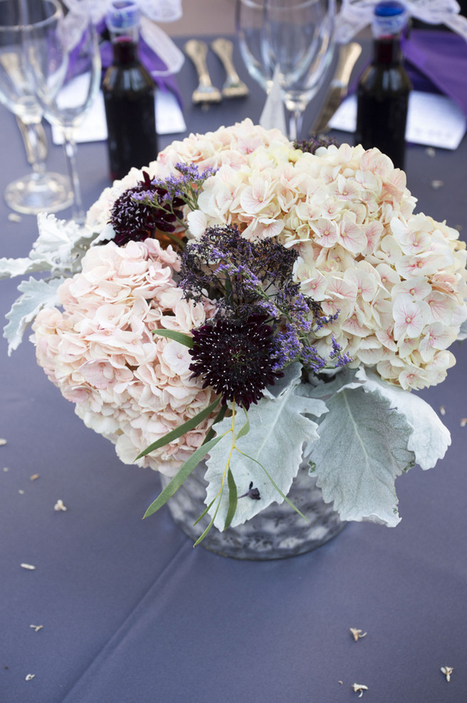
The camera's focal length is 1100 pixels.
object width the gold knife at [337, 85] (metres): 0.02
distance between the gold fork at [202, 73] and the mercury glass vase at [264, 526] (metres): 0.82
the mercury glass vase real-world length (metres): 0.13
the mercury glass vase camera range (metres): 0.81
